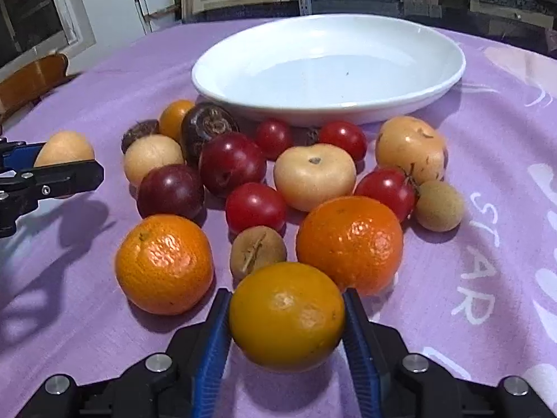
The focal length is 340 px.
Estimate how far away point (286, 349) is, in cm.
9.7
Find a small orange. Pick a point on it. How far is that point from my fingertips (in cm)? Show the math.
Where the fingertips would meet: pixel (288, 307), depth ~ 12.9 cm
Small orange: pixel (287, 314), depth ~ 9.9 cm
Forward = object depth - fingertip depth = 9.9 - 12.9 = -3.0 cm
Right of the fingertips ~ -0.1 cm
Down from the fingertips ~ -0.6 cm
Total distance = sqrt(forward**2 + right**2 + down**2) = sqrt((-3.0)**2 + (-0.1)**2 + (-0.6)**2) = 3.1 cm
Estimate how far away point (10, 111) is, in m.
0.837
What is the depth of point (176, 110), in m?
0.237
